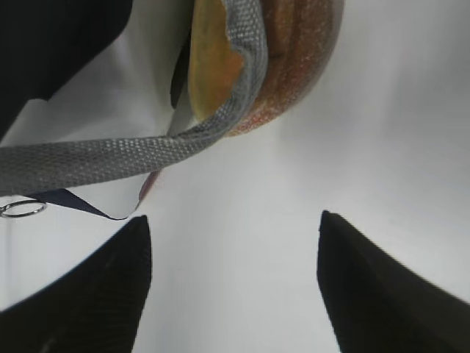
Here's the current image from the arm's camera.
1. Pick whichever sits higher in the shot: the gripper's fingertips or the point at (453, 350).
The gripper's fingertips.
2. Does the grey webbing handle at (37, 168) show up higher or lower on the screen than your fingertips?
Higher.
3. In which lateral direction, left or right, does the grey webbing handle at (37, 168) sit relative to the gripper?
Left.
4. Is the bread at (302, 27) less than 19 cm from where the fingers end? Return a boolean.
True
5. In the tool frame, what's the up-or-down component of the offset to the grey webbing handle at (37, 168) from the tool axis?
Up by 2.4 cm.
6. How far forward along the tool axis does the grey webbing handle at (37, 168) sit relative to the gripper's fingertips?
0.7 cm.
